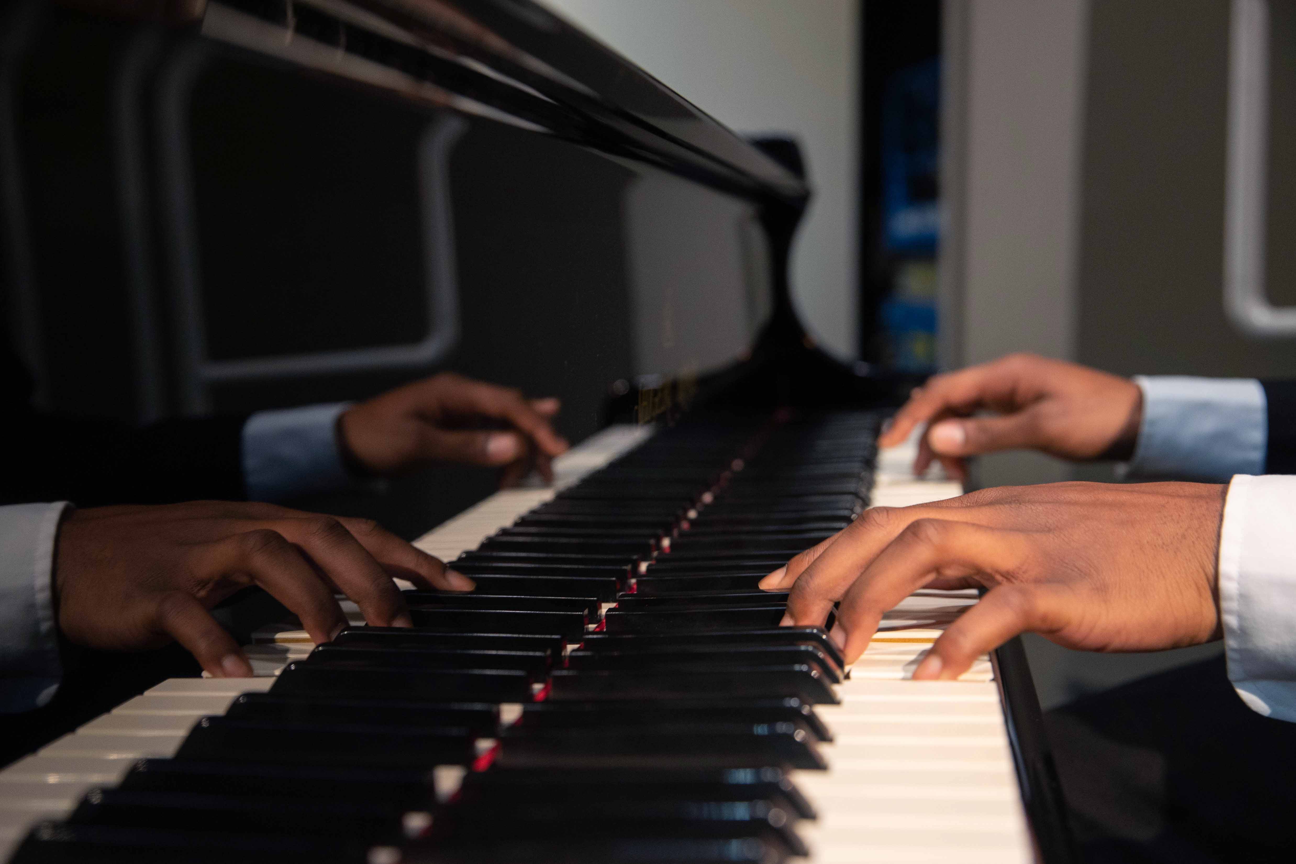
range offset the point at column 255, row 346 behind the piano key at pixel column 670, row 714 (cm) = 6.6
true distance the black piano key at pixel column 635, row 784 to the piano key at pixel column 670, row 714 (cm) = 4.1
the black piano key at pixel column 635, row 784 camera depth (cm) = 38.7
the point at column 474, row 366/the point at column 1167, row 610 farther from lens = point at column 474, row 366
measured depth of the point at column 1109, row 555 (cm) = 51.2
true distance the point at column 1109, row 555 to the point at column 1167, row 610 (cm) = 2.8
